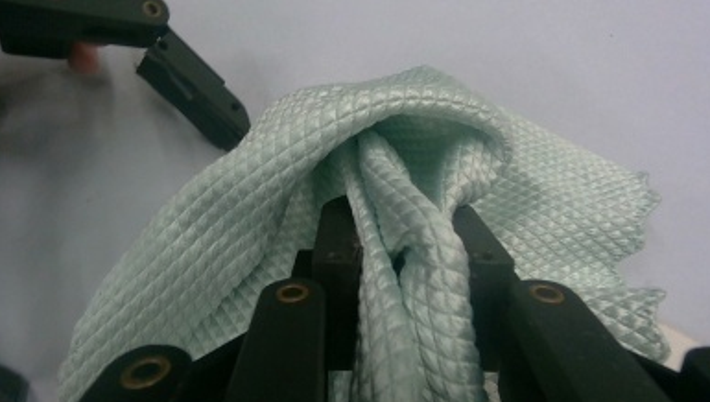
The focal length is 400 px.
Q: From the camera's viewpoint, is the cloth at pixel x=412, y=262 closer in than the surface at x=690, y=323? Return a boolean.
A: True
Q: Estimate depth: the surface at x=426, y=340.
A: 7.0 cm
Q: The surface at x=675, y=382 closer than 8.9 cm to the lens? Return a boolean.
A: True
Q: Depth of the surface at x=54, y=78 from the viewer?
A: 17.2 cm
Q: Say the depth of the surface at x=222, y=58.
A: 17.6 cm
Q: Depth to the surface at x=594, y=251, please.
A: 10.9 cm
